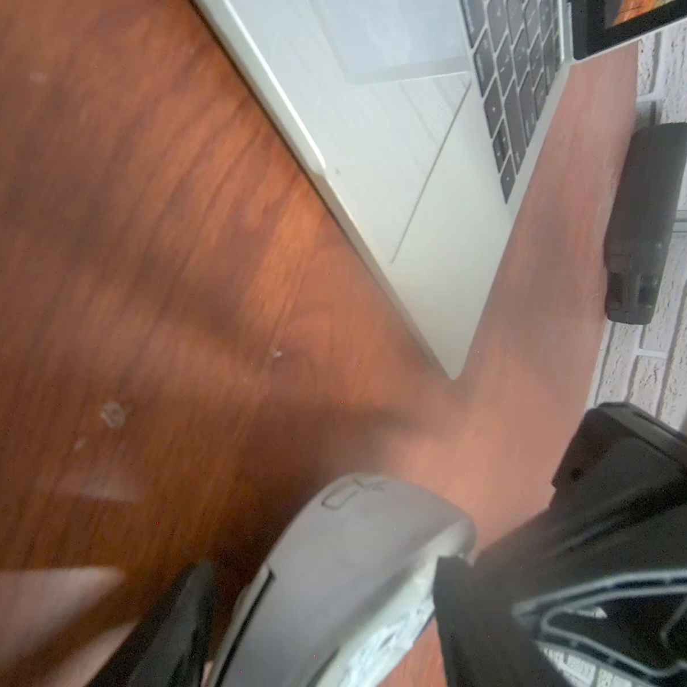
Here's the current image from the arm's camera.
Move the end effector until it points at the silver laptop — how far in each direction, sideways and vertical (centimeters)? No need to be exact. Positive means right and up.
(+3, +10)
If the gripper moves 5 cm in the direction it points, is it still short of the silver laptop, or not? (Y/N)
Y
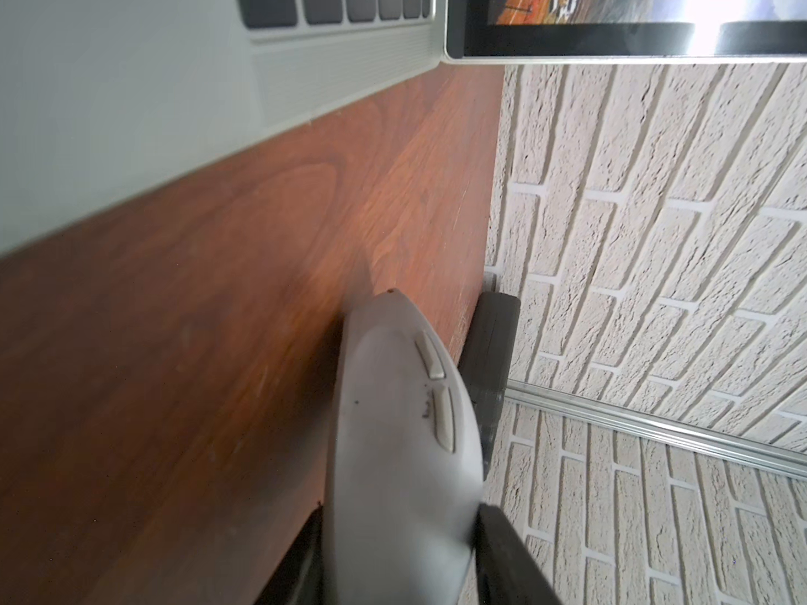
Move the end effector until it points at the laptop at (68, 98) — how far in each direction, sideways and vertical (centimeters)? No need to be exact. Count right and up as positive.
(-4, +9)
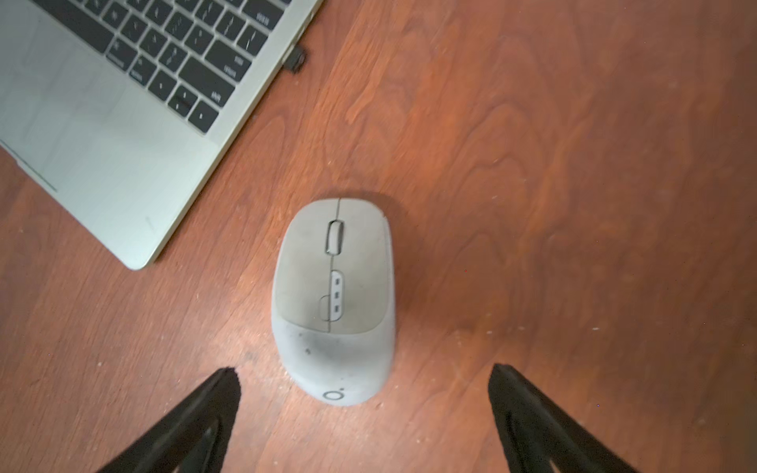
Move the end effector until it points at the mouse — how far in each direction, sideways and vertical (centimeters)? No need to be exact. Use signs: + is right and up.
(-2, +1)
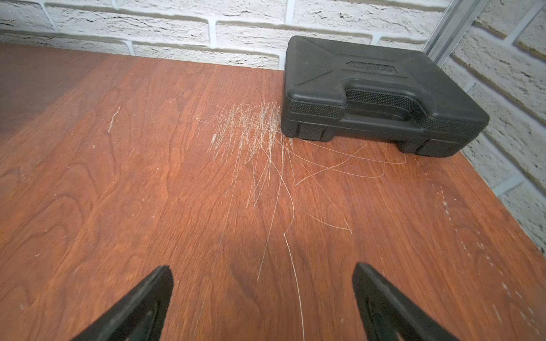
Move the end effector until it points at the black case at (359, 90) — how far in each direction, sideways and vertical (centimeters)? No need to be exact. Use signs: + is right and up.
(+12, +6)
